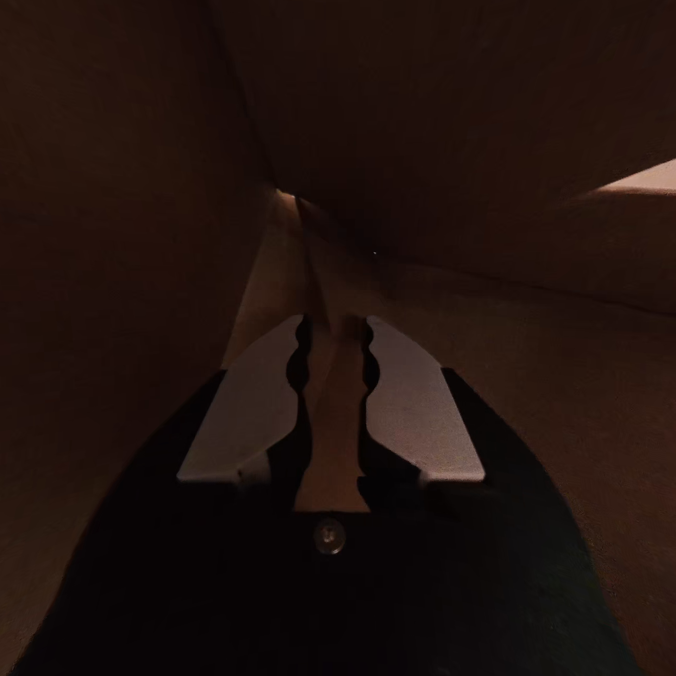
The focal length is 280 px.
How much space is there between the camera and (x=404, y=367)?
9.4 centimetres

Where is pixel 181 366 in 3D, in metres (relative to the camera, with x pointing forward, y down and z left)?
(0.115, 0.012, 0.063)

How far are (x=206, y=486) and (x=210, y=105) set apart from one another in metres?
0.100

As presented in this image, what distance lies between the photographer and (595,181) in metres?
0.071

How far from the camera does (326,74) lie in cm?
6.8

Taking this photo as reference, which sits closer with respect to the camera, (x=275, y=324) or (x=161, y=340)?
(x=161, y=340)

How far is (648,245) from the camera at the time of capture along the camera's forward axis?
0.290 ft

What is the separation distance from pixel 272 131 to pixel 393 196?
49 mm

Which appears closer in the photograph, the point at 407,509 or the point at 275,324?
the point at 407,509

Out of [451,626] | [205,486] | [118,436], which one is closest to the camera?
[451,626]

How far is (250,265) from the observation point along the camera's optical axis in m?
0.142

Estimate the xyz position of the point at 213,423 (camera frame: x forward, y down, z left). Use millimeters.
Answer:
(75, 23, 33)

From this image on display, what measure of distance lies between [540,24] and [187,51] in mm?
75

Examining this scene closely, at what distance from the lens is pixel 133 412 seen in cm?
9.6

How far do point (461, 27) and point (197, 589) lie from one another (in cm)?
10.2

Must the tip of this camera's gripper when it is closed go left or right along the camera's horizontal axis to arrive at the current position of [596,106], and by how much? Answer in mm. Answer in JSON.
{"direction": "right", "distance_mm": 50}

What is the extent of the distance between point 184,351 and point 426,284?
0.153 m

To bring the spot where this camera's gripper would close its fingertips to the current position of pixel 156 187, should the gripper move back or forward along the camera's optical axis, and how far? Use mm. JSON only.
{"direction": "back", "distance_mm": 69}

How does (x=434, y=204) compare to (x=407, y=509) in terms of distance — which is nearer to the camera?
(x=407, y=509)

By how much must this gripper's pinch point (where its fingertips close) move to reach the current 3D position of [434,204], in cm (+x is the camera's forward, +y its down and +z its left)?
(-3.6, -4.2, -3.7)

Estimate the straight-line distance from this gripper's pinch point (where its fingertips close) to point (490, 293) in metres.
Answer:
0.103

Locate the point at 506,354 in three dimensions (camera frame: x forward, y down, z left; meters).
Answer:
(0.170, 0.010, -0.101)

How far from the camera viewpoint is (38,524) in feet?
0.252

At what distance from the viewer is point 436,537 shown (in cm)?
4.9

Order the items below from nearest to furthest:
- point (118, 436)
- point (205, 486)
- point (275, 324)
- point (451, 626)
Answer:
point (451, 626) < point (205, 486) < point (118, 436) < point (275, 324)

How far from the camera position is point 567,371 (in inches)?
5.99

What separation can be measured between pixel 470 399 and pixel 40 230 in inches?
4.25
